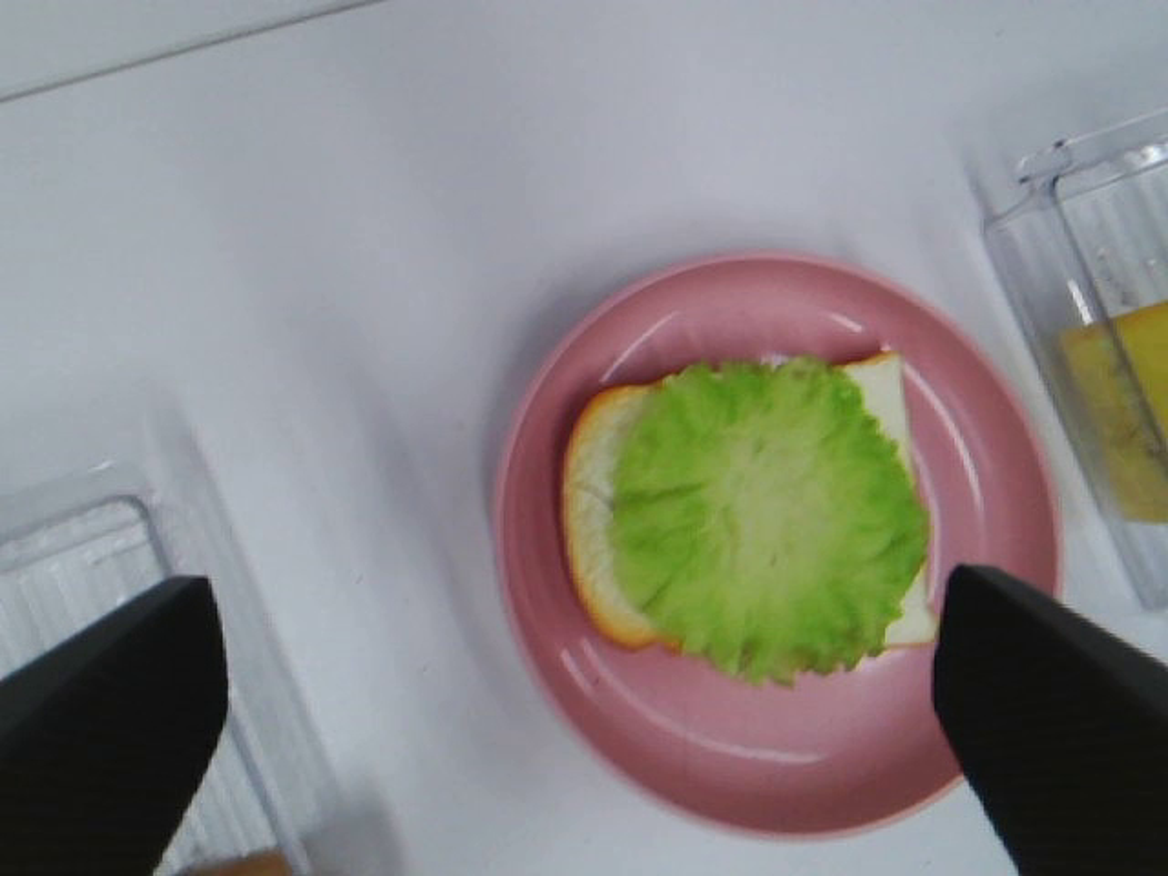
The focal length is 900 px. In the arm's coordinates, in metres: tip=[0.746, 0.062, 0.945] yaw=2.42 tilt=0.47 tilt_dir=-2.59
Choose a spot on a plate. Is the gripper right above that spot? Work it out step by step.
Plate: pixel (845, 749)
Going straight down, the gripper lands at: (487, 534)
Error right in the image ≈ 0.133 m
Error up in the image ≈ -0.077 m
Image right, in the arm's axes = (cos(yaw), sin(yaw)) = (cos(2.42), sin(2.42)) = (-0.751, 0.661)
Image up, in the arm's axes = (-sin(yaw), cos(yaw)) = (-0.661, -0.751)
Move = error right × image right + error up × image up = 0.133 × (-0.751, 0.661) + (-0.077) × (-0.661, -0.751) = (-0.049, 0.146) m
Goal = tip + move = (0.746, 0.062) + (-0.049, 0.146) = (0.697, 0.208) m
Distance to move = √((-0.049)² + 0.146²) = 0.154 m
Lined up (within 0.02 m)? 0.154 ≥ 0.02, so no
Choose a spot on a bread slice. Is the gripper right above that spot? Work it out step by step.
Bread slice: pixel (610, 415)
Going straight down, the gripper lands at: (487, 534)
Error right in the image ≈ 0.042 m
Error up in the image ≈ 0.042 m
Image right, in the arm's axes = (cos(yaw), sin(yaw)) = (cos(2.42), sin(2.42)) = (-0.751, 0.661)
Image up, in the arm's axes = (-sin(yaw), cos(yaw)) = (-0.661, -0.751)
Move = error right × image right + error up × image up = 0.042 × (-0.751, 0.661) + 0.042 × (-0.661, -0.751) = (-0.059, -0.004) m
Goal = tip + move = (0.746, 0.062) + (-0.059, -0.004) = (0.687, 0.058) m
Distance to move = √((-0.059)² + (-0.004)²) = 0.059 m
Lined up (within 0.02 m)? 0.059 ≥ 0.02, so no
